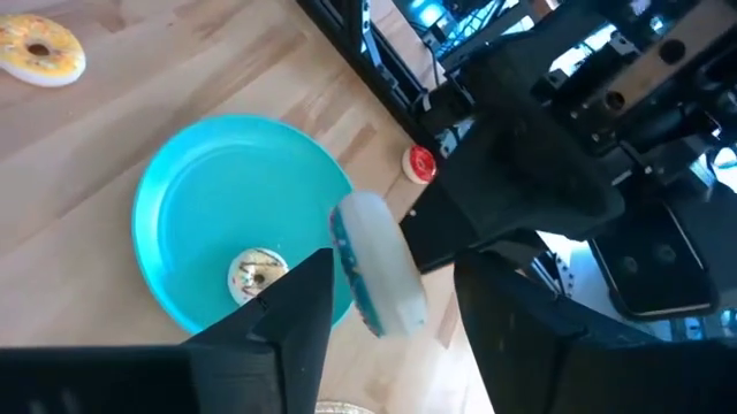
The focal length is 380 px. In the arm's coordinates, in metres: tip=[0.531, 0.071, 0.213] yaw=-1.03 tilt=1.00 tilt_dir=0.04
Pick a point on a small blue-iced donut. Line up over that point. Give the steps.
Small blue-iced donut: pixel (374, 282)
Where the gripper would land: (198, 343)
Offset right in the picture ≈ -0.007 m, ignoring height (the point only appears right of the landing spot because of the viewpoint)
Offset up in the picture ≈ -0.003 m
Picture right, in the arm's axes = (cos(yaw), sin(yaw)) = (cos(-1.03), sin(-1.03)) = (0.515, -0.857)
Picture up, in the arm's axes = (-sin(yaw), cos(yaw)) = (0.857, 0.515)
Move = offset right × picture right + offset up × picture up = -0.007 × (0.515, -0.857) + (-0.003) × (0.857, 0.515) = (-0.006, 0.004) m
Goal = tip + move = (0.531, 0.071) + (-0.006, 0.004) = (0.525, 0.075) m
Length of the move = √((-0.006)² + 0.004²) = 0.007 m
Lined up already (within 0.02 m)? 0.007 < 0.02, so yes
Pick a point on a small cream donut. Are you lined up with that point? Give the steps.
Small cream donut: pixel (256, 274)
Where the gripper would land: (198, 343)
Offset right in the picture ≈ 0.027 m
Offset up in the picture ≈ 0.050 m
Picture right, in the arm's axes = (cos(yaw), sin(yaw)) = (cos(-1.03), sin(-1.03)) = (0.515, -0.857)
Picture up, in the arm's axes = (-sin(yaw), cos(yaw)) = (0.857, 0.515)
Move = offset right × picture right + offset up × picture up = 0.027 × (0.515, -0.857) + 0.050 × (0.857, 0.515) = (0.057, 0.003) m
Goal = tip + move = (0.531, 0.071) + (0.057, 0.003) = (0.588, 0.074) m
Length of the move = √(0.057² + 0.003²) = 0.057 m
Lined up (within 0.02 m)? 0.057 ≥ 0.02, so no
